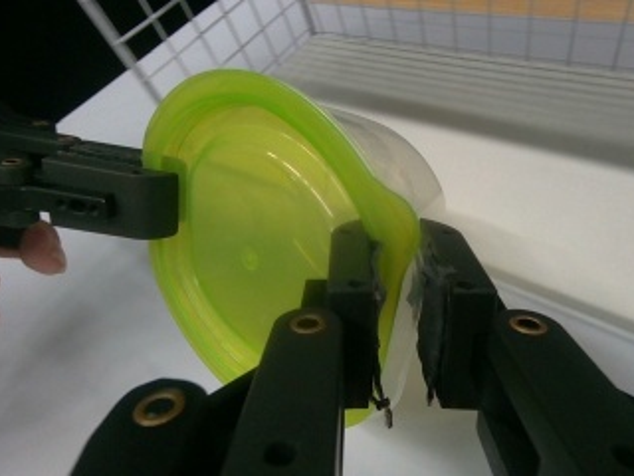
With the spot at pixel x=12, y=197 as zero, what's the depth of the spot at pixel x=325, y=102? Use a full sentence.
Seen from the camera, the spot at pixel x=325, y=102 lies further off than the spot at pixel x=12, y=197 by about 165 mm.

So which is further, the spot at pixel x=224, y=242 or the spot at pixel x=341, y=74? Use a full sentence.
Checking the spot at pixel x=224, y=242 against the spot at pixel x=341, y=74, the farther from the camera turns out to be the spot at pixel x=341, y=74.

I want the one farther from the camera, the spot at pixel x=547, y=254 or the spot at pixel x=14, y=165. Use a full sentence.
Of the two, the spot at pixel x=547, y=254 and the spot at pixel x=14, y=165, the farther is the spot at pixel x=547, y=254.

